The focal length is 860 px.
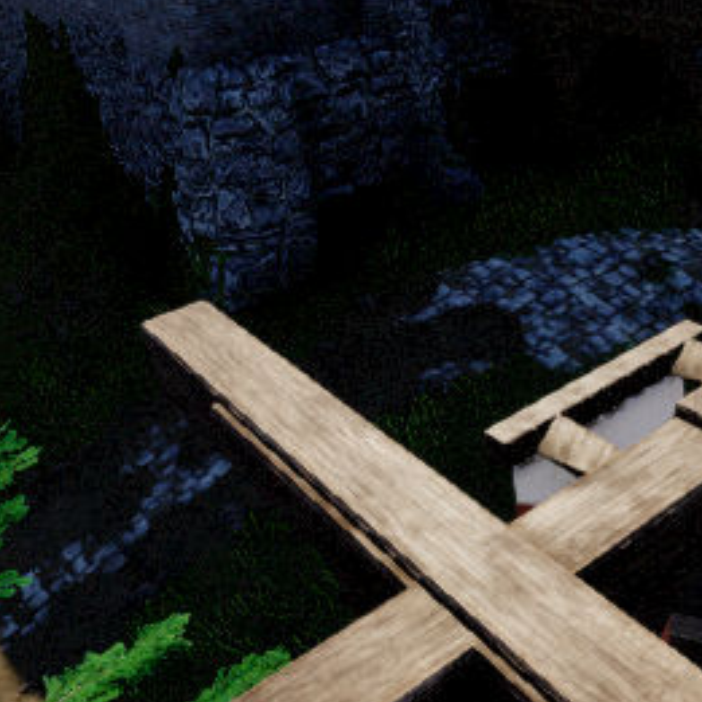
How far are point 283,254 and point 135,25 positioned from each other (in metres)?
5.42

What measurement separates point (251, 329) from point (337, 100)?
4669 mm

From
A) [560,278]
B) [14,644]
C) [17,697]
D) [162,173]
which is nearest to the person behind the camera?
[17,697]

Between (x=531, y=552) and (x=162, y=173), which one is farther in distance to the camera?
(x=162, y=173)

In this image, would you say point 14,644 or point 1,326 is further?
point 1,326

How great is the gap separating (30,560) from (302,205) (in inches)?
289

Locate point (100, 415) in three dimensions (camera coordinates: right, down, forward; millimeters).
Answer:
(-4044, 1167, 15840)

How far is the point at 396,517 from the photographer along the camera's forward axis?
2.12m

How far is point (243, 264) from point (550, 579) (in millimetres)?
14686

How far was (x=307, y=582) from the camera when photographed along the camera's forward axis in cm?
1038

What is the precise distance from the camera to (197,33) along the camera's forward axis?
15.9m

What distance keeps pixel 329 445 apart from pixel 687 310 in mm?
11463

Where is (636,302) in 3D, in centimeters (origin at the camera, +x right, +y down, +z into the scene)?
(444, -74, 1278)

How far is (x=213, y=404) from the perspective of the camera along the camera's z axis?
9.22 ft

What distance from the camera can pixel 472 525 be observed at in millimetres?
2040

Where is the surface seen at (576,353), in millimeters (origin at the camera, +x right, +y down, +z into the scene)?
(3309, 55, 12091)

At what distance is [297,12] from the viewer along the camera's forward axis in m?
16.7

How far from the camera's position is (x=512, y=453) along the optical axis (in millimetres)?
2535

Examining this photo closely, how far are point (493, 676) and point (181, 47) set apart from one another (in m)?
16.1

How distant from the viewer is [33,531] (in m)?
14.2

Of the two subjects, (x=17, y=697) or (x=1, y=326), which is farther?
(x=1, y=326)

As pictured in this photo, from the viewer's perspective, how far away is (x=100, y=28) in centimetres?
2003

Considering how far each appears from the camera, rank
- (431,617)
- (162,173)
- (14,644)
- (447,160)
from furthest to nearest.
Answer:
(162,173) > (447,160) > (14,644) > (431,617)
